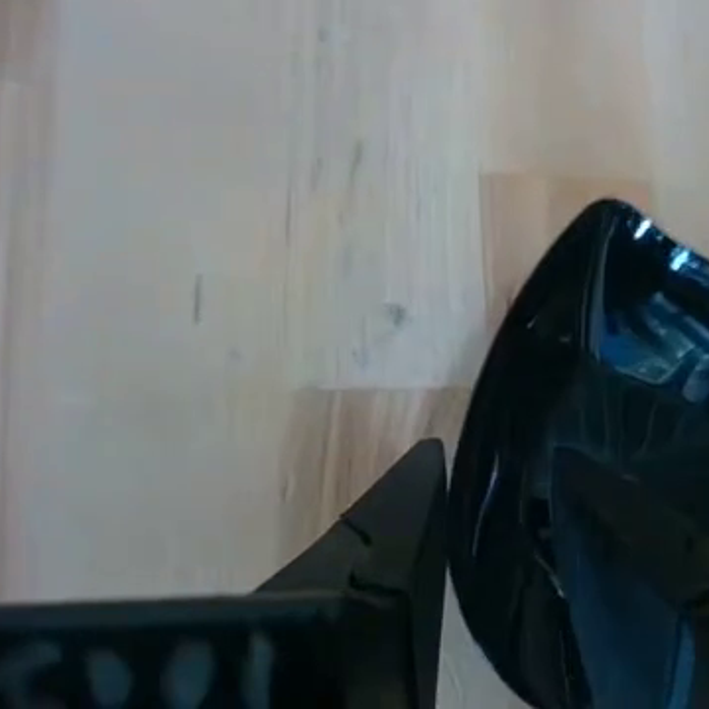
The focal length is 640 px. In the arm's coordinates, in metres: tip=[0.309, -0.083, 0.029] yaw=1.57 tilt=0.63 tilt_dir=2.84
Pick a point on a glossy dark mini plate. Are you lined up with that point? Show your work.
Glossy dark mini plate: at (664, 373)
Spot straight below the gripper: (498, 473)
Error right in the image ≈ 0.035 m
Error up in the image ≈ 0.020 m
Image right, in the arm's axes = (cos(yaw), sin(yaw)) = (cos(1.57), sin(1.57)) = (0.001, 1.000)
Image up, in the arm's axes = (-sin(yaw), cos(yaw)) = (-1.000, 0.001)
Move = error right × image right + error up × image up = 0.035 × (0.001, 1.000) + 0.020 × (-1.000, 0.001) = (-0.020, 0.035) m
Target = tip + move = (0.309, -0.083) + (-0.020, 0.035) = (0.289, -0.048) m
Distance to move = √((-0.020)² + 0.035²) = 0.040 m
Lined up (within 0.02 m)? 0.040 ≥ 0.02, so no
